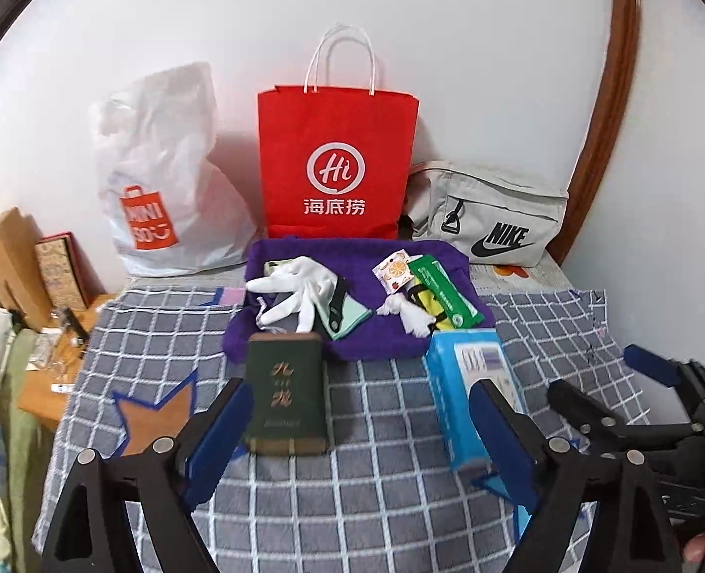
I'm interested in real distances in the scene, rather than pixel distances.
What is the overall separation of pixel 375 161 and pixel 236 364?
0.342 m

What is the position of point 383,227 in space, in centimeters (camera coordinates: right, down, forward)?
(5.3, -10.0, 50.8)

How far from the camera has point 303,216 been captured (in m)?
0.482

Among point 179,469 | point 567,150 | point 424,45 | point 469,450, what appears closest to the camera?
point 179,469

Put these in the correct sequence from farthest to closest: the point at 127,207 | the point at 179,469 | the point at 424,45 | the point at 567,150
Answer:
the point at 567,150 > the point at 424,45 > the point at 127,207 > the point at 179,469

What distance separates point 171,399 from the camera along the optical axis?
0.298 meters

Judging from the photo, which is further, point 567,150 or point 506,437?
point 567,150

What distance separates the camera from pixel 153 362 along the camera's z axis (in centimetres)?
33.2

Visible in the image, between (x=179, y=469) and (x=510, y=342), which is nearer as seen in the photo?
(x=179, y=469)

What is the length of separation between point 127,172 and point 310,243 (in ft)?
1.014

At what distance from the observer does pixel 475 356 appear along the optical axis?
0.318m

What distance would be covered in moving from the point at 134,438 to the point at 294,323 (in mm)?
257

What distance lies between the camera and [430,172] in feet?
1.572

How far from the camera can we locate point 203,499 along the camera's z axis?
0.208 ft

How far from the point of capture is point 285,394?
265 mm

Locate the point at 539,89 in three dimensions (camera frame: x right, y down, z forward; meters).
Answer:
(0.385, -0.419, 0.445)

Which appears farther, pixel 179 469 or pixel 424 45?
pixel 424 45

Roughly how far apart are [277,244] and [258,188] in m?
0.142

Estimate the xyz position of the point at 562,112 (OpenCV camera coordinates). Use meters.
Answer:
(0.465, -0.399, 0.478)

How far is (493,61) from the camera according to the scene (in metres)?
0.411

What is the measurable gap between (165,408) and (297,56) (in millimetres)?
552

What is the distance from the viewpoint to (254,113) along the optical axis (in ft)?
1.470

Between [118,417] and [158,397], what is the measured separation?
0.065 metres
